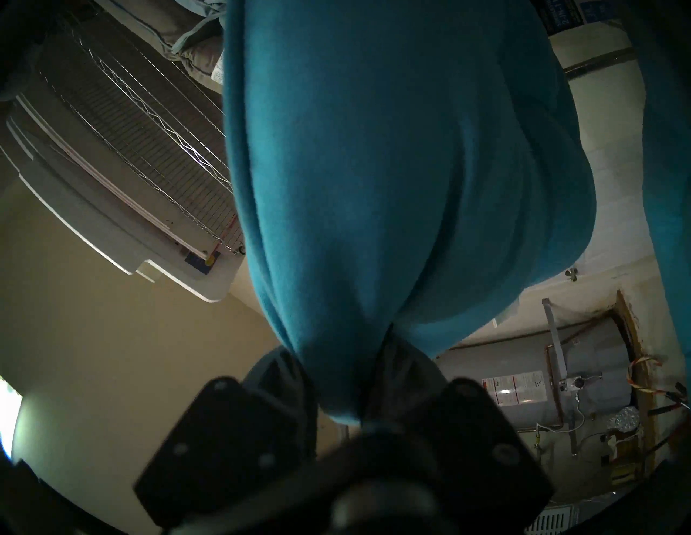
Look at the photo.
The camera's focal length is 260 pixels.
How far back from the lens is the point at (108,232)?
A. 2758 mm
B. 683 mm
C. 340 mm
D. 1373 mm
B
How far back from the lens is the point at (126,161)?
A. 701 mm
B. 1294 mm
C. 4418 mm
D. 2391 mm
A
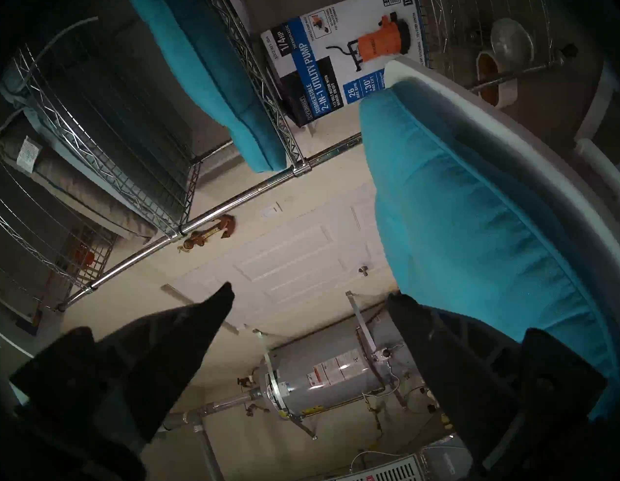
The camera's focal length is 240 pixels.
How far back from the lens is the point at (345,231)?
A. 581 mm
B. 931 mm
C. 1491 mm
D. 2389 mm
C
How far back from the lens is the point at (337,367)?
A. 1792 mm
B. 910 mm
A
